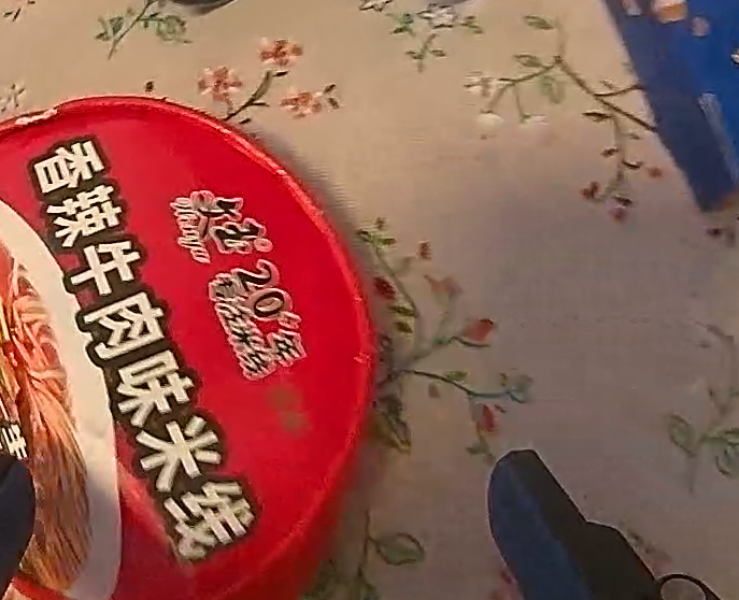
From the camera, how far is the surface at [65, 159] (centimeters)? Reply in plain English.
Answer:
Depth: 13.0 centimetres.
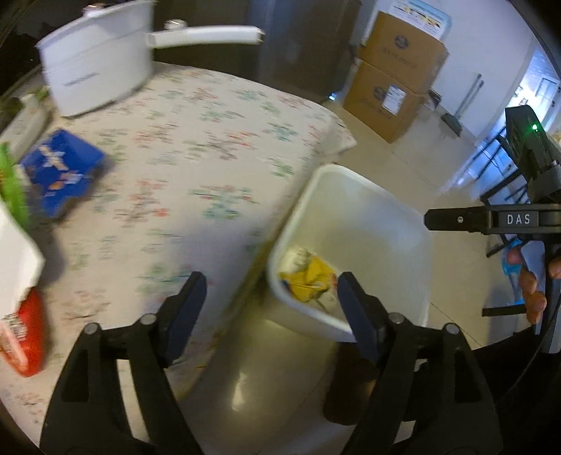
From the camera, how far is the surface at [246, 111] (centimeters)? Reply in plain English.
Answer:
Depth: 24.6 centimetres.
